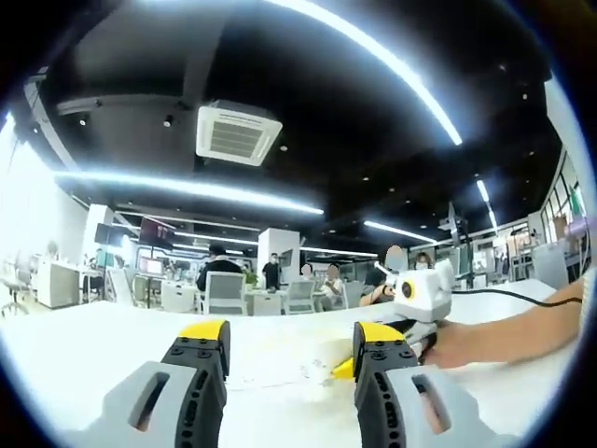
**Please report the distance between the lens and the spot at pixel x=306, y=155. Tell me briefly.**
It's about 2.85 metres away.

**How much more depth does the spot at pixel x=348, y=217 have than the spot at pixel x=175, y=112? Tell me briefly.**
2.93 metres more distance.

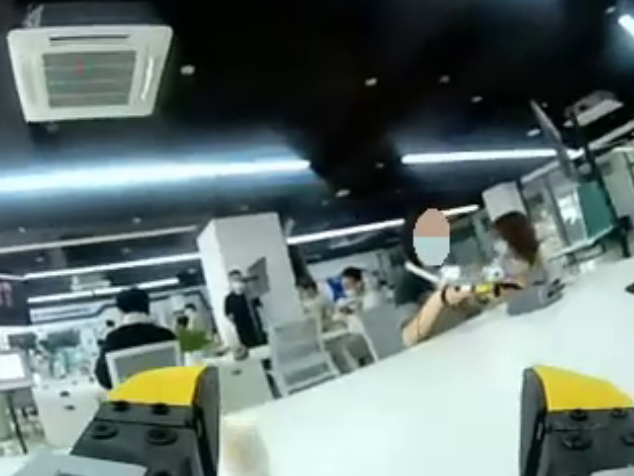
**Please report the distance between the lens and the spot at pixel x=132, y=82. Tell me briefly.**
It's about 2.45 metres away.

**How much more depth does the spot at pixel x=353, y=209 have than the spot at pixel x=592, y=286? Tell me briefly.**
4.71 metres more distance.

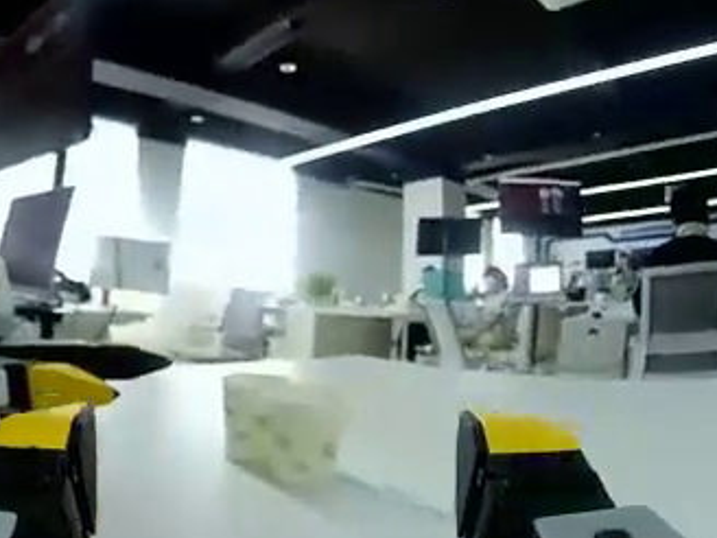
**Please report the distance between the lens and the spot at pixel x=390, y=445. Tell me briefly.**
It's about 0.48 metres away.

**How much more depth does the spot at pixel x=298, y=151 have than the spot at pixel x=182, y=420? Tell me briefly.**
4.15 metres more distance.

